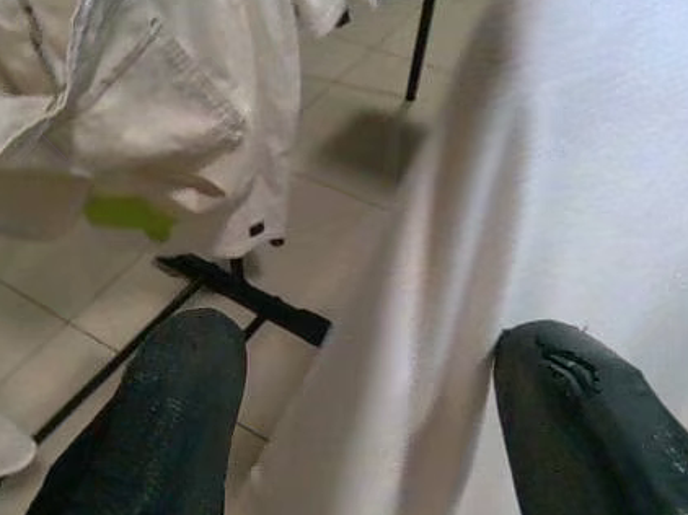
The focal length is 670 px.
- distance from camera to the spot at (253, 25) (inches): 28
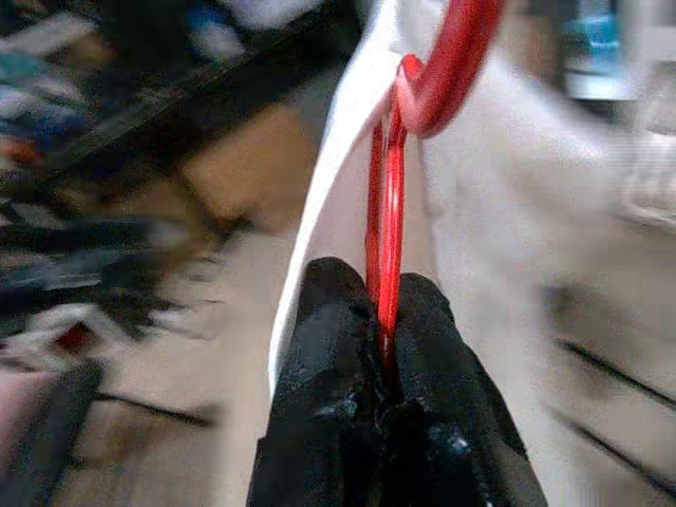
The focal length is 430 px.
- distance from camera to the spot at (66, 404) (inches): 34
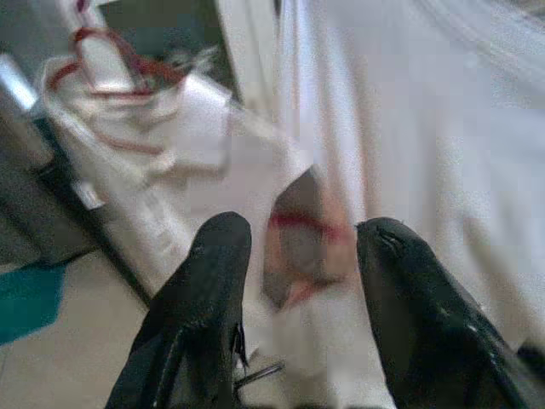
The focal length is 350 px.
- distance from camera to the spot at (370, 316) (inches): 4
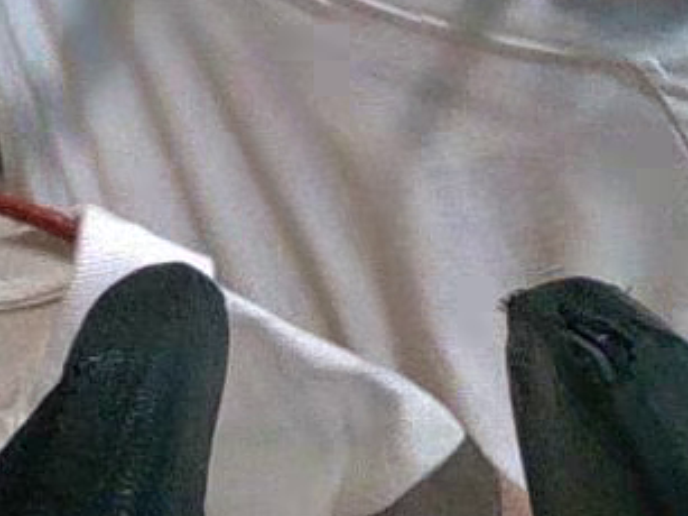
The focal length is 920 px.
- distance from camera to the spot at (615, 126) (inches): 12
